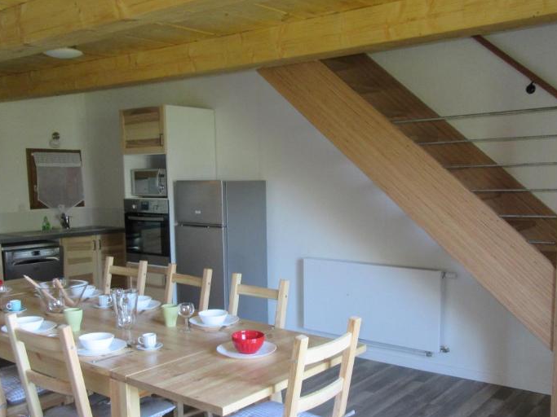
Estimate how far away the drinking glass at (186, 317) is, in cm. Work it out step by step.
Opposite edges: (184, 302), (188, 330)
True size ≈ 14.0 cm
Apparent size = √((188 − 184)² + (330 − 302)²) = 28 px
Focal length ≈ 600 px
Depth = focal length × true size / apparent size = 600 × 14.0 / 28 = 300.0 cm
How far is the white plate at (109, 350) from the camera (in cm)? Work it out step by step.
Opposite edges: (79, 355), (127, 343)
True size ≈ 20.5 cm
Apparent size = √((127 − 79)² + (355 − 343)²) = 49 px
Depth = focal length × true size / apparent size = 600 × 20.5 / 49 = 251.0 cm
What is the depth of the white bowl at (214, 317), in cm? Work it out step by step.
Opposite edges: (197, 314), (227, 314)
True size ≈ 14.6 cm
Apparent size = 227 − 197 = 30 px
Depth = focal length × true size / apparent size = 600 × 14.6 / 30 = 292.0 cm
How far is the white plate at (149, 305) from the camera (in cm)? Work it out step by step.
Opposite edges: (137, 306), (161, 304)
True size ≈ 13.6 cm
Apparent size = √((161 − 137)² + (306 − 304)²) = 24 px
Depth = focal length × true size / apparent size = 600 × 13.6 / 24 = 340.0 cm
